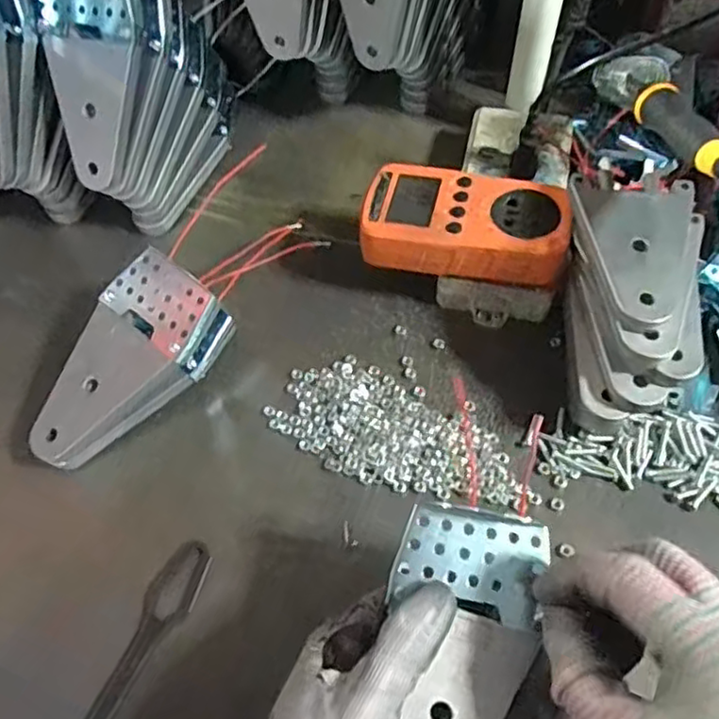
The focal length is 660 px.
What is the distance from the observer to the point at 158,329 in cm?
38.9

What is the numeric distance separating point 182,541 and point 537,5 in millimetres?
409

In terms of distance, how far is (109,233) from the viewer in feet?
1.668

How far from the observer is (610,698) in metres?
0.234

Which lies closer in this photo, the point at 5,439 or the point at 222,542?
the point at 222,542

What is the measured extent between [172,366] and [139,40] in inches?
7.96

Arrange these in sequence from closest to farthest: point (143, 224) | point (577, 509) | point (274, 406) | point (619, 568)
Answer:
point (619, 568) → point (577, 509) → point (274, 406) → point (143, 224)

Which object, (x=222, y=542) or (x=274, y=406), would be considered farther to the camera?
(x=274, y=406)

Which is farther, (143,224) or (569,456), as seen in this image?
(143,224)

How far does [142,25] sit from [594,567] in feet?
1.284

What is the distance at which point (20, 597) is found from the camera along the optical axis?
374 millimetres

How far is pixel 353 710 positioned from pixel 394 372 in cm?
22.2

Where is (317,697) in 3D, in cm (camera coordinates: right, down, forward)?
(-1.6, 12.9, 25.4)

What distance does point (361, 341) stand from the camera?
0.443 metres

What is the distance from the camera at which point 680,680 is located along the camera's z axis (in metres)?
0.214

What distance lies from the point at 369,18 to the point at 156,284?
234 mm

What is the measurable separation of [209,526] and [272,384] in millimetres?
96

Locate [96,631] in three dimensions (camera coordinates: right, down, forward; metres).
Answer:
(-0.140, 0.145, 0.353)

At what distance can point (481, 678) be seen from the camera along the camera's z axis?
27.6cm

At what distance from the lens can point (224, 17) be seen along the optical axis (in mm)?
500

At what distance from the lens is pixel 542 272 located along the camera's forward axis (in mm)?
399

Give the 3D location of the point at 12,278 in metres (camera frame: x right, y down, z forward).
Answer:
(-0.253, -0.059, 0.485)

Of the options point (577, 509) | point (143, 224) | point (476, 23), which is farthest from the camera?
point (476, 23)
